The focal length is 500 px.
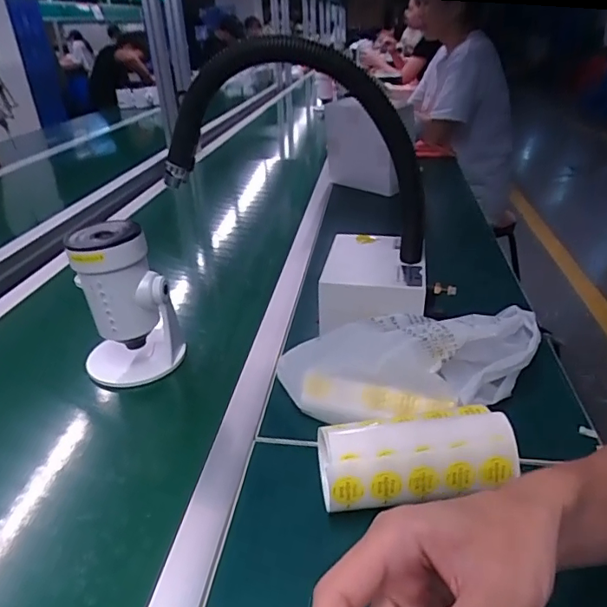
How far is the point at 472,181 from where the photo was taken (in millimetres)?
1384

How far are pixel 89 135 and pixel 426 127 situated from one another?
1.762 m

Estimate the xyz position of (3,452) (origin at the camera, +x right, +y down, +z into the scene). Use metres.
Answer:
(-0.306, 0.152, 0.513)

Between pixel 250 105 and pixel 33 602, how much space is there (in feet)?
4.046

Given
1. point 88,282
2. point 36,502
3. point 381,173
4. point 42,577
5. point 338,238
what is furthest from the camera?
point 381,173

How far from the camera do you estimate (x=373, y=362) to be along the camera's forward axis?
1.751ft

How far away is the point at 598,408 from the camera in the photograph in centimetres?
184.3

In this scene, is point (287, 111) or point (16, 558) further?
point (287, 111)

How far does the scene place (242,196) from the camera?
1.927 meters

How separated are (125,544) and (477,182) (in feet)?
4.195

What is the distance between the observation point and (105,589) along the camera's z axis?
0.389 metres

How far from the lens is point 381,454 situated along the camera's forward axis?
0.416 m

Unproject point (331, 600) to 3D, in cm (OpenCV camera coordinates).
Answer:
(1.1, 11.8, 20.0)

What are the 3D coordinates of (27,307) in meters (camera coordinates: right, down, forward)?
(-0.393, 0.006, 0.715)

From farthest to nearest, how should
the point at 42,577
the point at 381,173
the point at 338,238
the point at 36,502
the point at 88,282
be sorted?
the point at 381,173, the point at 338,238, the point at 88,282, the point at 36,502, the point at 42,577

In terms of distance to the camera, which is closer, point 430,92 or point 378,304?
point 378,304

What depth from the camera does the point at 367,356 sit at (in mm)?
535

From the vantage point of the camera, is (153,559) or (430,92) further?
(430,92)

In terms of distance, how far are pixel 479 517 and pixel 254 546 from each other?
277 millimetres

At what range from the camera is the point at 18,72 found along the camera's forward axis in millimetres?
2406

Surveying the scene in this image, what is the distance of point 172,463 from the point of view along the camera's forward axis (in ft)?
1.654

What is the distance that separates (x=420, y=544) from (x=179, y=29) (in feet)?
4.692

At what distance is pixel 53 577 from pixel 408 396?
1.150 feet
